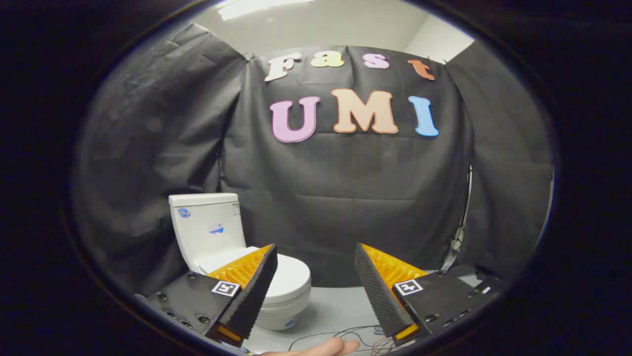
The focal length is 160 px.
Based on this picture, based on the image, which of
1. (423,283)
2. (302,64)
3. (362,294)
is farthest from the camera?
(302,64)

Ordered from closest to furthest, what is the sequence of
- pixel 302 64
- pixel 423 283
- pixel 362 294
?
pixel 423 283 → pixel 362 294 → pixel 302 64

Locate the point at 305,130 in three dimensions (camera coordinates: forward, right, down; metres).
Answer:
(0.825, -0.055, -0.290)

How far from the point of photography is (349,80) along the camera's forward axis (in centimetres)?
77.1

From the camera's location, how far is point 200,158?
75.4 cm

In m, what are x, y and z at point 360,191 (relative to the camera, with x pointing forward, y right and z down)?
(0.767, 0.215, 0.075)

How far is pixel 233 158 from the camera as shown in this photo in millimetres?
920

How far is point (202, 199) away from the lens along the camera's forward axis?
1.849 feet

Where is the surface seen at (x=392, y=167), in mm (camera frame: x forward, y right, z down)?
(736, 375, -60)

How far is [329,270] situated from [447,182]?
883 millimetres

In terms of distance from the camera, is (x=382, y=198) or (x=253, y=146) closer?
(x=382, y=198)

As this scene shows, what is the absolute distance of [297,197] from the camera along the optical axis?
0.836 meters

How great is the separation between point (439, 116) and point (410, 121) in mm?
226

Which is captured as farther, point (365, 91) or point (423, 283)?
point (365, 91)

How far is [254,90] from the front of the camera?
0.919 meters

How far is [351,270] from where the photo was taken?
2.528 feet

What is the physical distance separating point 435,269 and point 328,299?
73.0cm

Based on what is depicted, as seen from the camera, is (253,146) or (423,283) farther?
(253,146)

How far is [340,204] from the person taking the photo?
0.786 metres

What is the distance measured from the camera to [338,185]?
791 mm

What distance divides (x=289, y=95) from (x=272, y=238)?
0.975 meters

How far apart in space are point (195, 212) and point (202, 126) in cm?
58.4

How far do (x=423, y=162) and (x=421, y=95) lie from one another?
48.0cm
